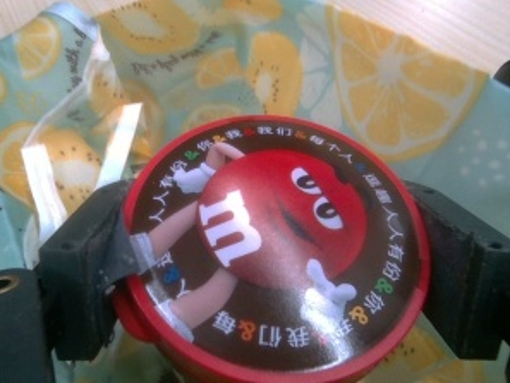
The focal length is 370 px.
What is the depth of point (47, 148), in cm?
13.1
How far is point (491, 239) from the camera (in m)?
0.068
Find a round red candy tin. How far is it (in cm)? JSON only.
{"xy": [272, 220], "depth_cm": 7.9}
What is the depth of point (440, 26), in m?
0.269
